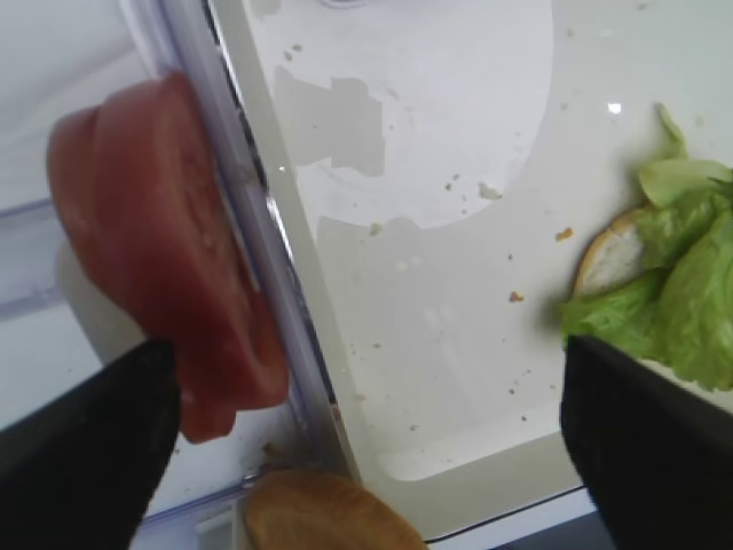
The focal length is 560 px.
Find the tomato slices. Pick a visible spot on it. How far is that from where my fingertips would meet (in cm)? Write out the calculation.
Where the fingertips would meet: at (372, 377), depth ~ 12.1 cm
Tomato slices: at (160, 253), depth ~ 11.1 cm
Forward = object depth - fingertip depth = 11.1 - 12.1 = -1.0 cm
Right of the fingertips ~ -4.2 cm
Down from the fingertips ~ -2.7 cm
Total distance = sqrt(forward**2 + right**2 + down**2) = sqrt((-1.0)**2 + (-4.2)**2 + (-2.7)**2) = 5.1 cm
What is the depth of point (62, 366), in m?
0.198
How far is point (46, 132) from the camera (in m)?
0.168
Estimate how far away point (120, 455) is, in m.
0.093
